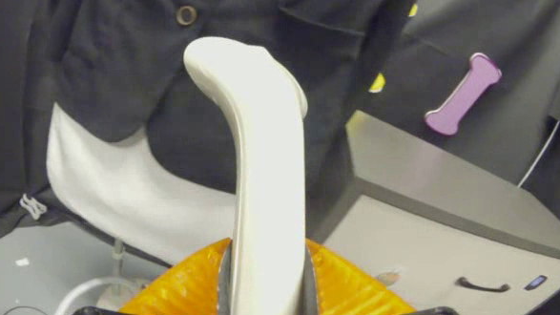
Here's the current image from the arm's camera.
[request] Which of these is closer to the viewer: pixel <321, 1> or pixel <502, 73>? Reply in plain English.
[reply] Of pixel <321, 1> and pixel <502, 73>, the shallower in depth is pixel <321, 1>.
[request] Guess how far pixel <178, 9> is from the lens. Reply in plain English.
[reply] Relative to the camera, pixel <178, 9> sits at a depth of 0.279 m.
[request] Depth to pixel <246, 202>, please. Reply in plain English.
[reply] The distance between the lens and pixel <246, 202> is 0.129 m.
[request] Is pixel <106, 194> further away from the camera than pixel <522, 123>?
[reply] No.
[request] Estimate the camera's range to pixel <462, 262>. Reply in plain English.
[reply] Along the camera's viewing axis, pixel <462, 262> is 0.279 m out.
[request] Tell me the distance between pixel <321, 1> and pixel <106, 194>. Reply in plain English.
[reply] The real-world distance between pixel <321, 1> and pixel <106, 194> is approximately 0.368 m.
